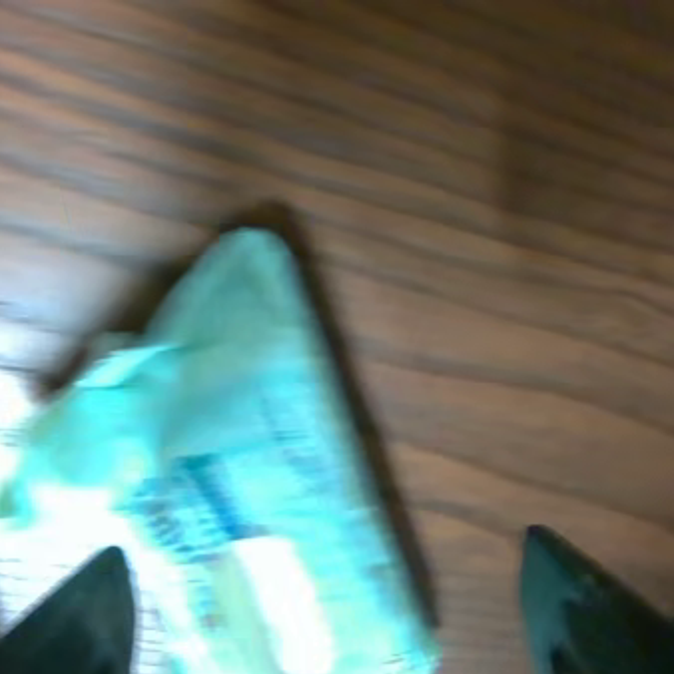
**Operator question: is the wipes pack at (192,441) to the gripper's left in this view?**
yep

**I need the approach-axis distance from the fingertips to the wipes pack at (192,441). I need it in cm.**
3.4

